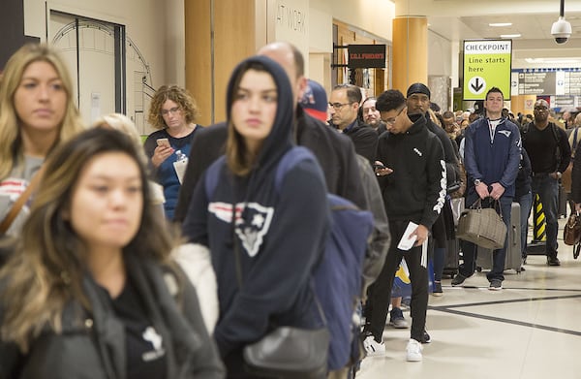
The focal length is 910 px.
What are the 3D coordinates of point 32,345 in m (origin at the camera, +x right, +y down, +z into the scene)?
(-0.53, 0.32, 1.89)

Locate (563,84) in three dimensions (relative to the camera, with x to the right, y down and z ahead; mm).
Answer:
(11305, -4337, 37781)

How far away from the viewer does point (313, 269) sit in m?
2.61

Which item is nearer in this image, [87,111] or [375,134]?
[375,134]

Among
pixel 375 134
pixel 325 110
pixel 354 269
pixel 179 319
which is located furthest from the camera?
pixel 375 134

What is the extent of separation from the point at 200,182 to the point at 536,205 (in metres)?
10.1

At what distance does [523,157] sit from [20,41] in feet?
18.9

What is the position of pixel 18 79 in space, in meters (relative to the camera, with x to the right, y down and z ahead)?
(-0.80, -0.32, 2.68)

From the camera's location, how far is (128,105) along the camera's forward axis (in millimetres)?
8508

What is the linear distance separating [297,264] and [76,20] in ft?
19.5

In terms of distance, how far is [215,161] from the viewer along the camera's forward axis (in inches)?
115

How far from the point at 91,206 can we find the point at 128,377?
37 centimetres

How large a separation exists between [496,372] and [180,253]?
4.03m

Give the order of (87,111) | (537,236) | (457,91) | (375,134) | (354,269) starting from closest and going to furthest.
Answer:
1. (354,269)
2. (375,134)
3. (87,111)
4. (537,236)
5. (457,91)

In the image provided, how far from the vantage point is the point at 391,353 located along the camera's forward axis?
6500 mm

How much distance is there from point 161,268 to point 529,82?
36.6 metres

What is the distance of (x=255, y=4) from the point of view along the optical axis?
8.91m

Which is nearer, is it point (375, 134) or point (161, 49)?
point (375, 134)

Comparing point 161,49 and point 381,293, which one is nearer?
point 381,293

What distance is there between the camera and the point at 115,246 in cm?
202

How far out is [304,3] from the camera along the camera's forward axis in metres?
12.4

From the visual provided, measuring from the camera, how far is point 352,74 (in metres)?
16.6

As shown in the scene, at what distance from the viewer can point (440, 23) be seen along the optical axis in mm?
20812
